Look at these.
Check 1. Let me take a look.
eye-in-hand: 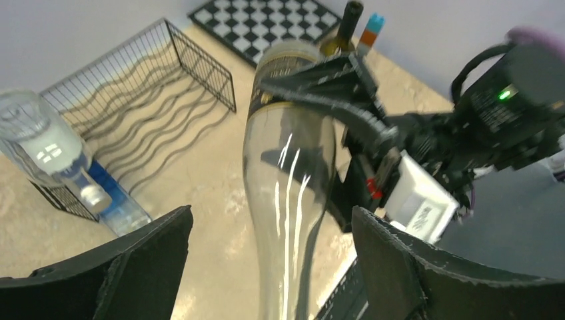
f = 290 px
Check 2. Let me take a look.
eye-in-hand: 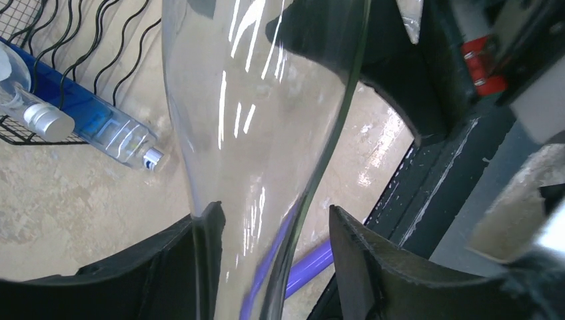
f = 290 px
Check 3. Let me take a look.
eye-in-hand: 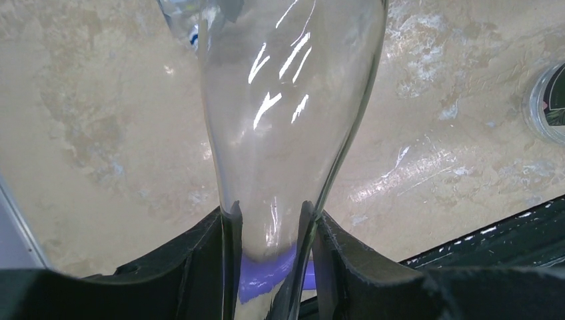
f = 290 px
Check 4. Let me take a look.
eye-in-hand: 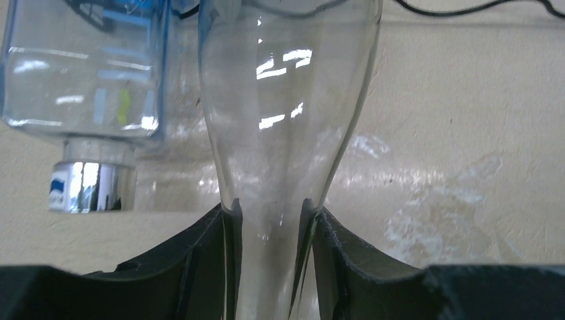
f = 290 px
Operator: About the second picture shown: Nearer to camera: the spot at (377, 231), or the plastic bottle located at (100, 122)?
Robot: the plastic bottle located at (100, 122)
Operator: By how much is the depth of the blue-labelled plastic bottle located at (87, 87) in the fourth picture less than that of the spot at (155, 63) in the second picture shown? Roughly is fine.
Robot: 34 centimeters
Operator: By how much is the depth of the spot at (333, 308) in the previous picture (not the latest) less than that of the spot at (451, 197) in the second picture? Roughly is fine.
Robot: 35 centimeters
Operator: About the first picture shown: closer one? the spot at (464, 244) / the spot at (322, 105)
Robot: the spot at (322, 105)
